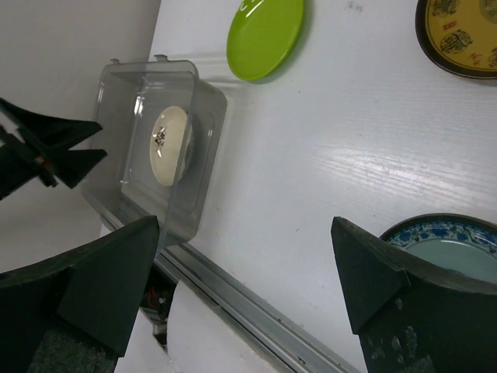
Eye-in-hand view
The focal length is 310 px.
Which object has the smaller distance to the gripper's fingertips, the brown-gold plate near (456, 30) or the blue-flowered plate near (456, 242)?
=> the blue-flowered plate
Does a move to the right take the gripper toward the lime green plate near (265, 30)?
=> yes
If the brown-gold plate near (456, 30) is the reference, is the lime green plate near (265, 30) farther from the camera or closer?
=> farther
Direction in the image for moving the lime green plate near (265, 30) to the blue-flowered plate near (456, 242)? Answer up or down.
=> down
